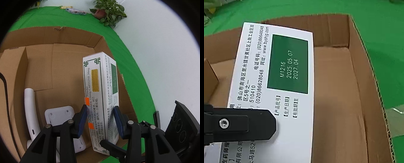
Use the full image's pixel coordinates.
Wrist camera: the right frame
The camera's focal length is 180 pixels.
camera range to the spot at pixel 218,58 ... 40.7 cm
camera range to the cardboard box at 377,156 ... 16.5 cm
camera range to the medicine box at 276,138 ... 12.1 cm
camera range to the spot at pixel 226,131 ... 9.1 cm
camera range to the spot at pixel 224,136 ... 9.2 cm
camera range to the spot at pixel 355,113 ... 26.0 cm
